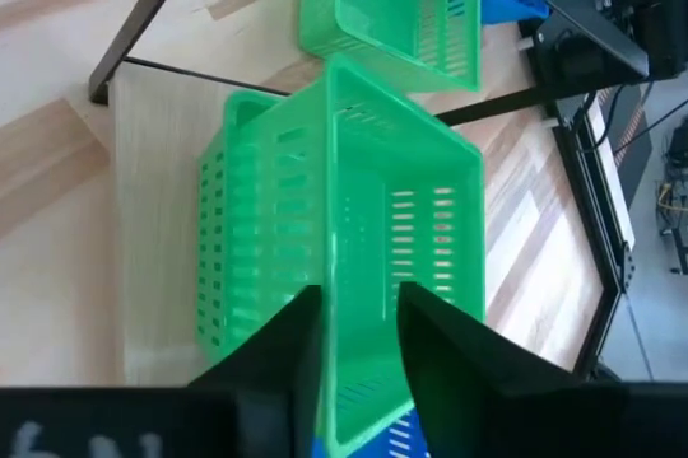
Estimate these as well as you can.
If we only count the gripper's forward direction, how far is the green basket @ (x=412, y=38) from the fingertips? Measure in inches. Tell me briefly. Answer: Looks like 11.9 inches.
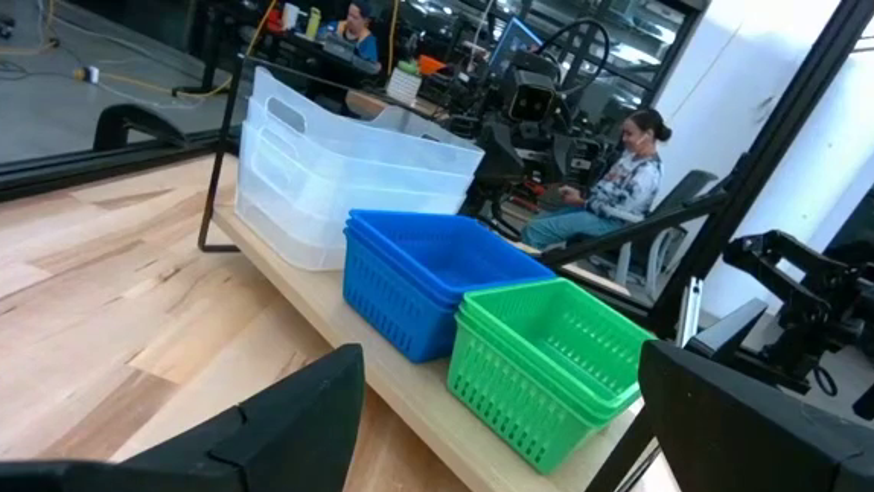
If we only count the gripper's forward direction, how far is the green basket @ (x=559, y=390) from the fingertips? Measure in inches. Tell me briefly. Answer: Looks like 5.5 inches.
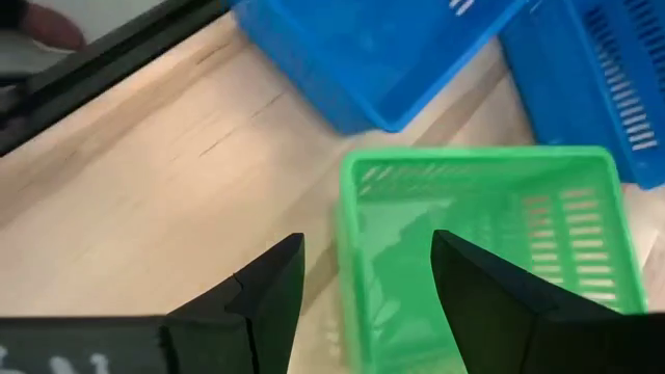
If we only count the gripper's forward direction, how far is the blue basket @ (x=585, y=45) from the fingertips? Measure in inches. Tell me briefly. Answer: Looks like 4.6 inches.
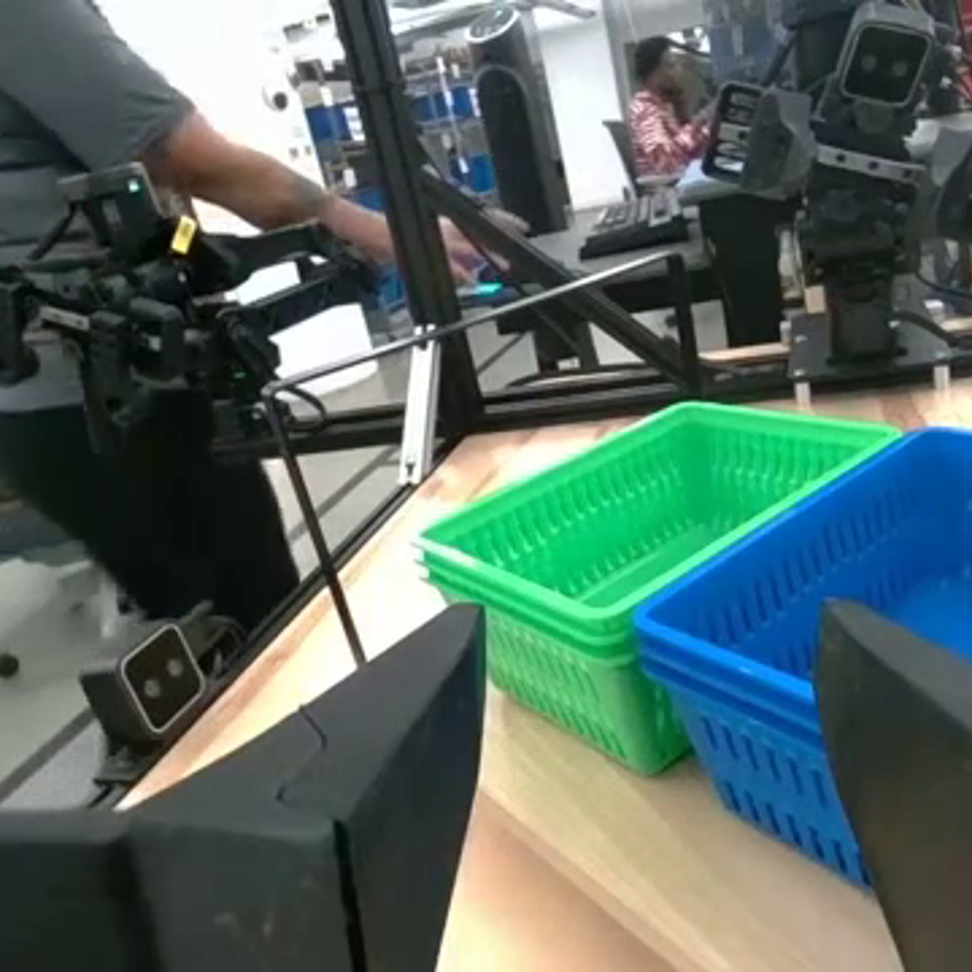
If we only count the gripper's forward direction, how far is the green basket @ (x=554, y=552) from the fingertips? Measure in inches. Tell me briefly. Answer: Looks like 9.6 inches.
